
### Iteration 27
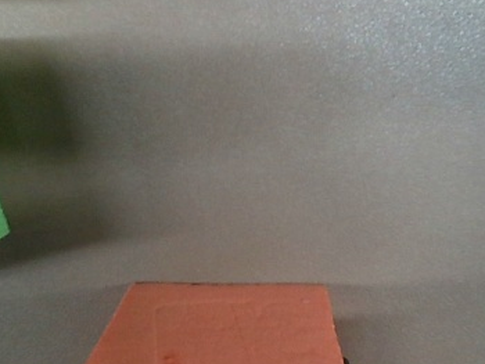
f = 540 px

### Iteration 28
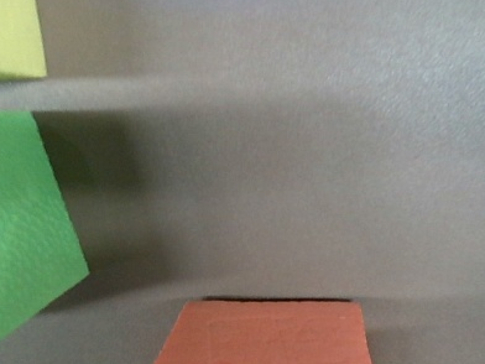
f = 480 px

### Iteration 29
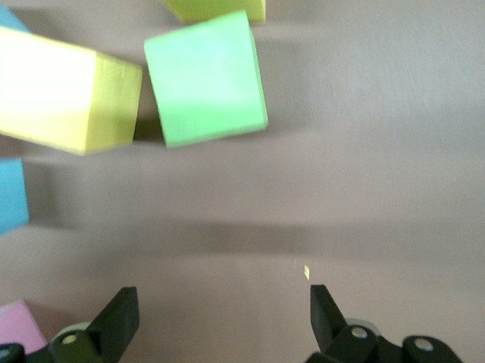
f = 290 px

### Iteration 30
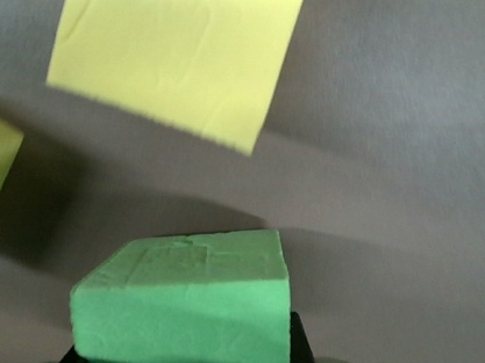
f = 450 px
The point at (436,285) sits 0.190 m from the camera.
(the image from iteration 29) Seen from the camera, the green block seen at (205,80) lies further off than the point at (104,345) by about 0.049 m.
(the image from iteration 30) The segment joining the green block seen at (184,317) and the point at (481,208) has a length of 0.129 m.
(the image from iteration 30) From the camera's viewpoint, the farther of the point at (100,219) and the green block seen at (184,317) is the point at (100,219).
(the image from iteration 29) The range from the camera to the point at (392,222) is 0.232 m.
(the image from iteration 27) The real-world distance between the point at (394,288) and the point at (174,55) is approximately 0.099 m.
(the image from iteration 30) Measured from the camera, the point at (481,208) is 0.182 m away.
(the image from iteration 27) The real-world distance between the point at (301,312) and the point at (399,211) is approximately 0.044 m.
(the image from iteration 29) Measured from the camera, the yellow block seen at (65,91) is 0.169 m away.
